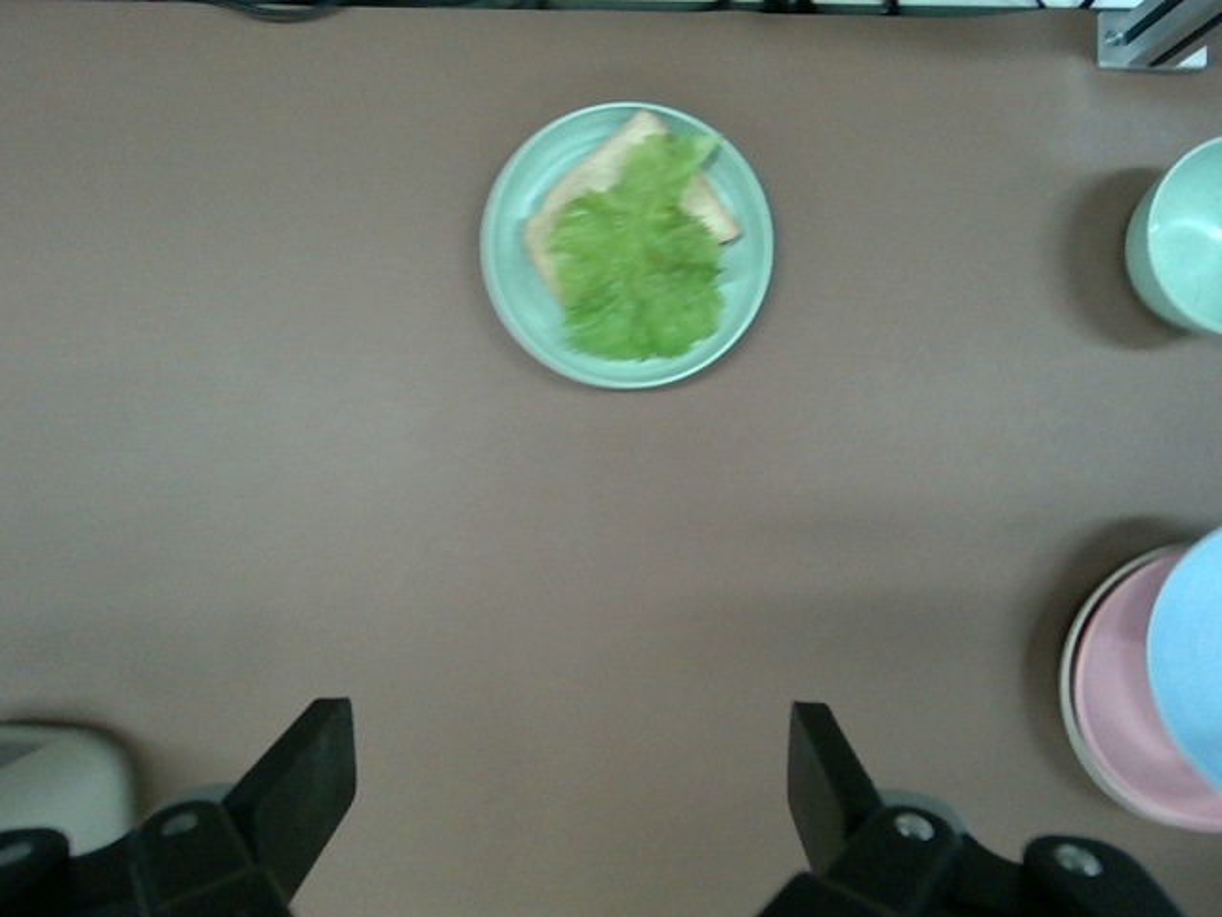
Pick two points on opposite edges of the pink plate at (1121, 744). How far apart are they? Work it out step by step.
Real size ~ 16.5 cm
Edges: (1114, 576), (1152, 817)
Size in pixels = sqrt((1152 - 1114)**2 + (817 - 576)**2) = 244 px
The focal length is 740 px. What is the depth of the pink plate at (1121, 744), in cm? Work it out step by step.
Depth = focal length * real size / size in pixels = 740 * 16.5 / 244 = 50.0 cm
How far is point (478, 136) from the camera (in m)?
0.534
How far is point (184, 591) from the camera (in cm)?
52.2
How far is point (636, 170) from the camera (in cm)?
50.3
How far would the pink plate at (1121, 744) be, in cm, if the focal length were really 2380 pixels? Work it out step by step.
Depth = focal length * real size / size in pixels = 2380 * 16.5 / 244 = 160.9 cm
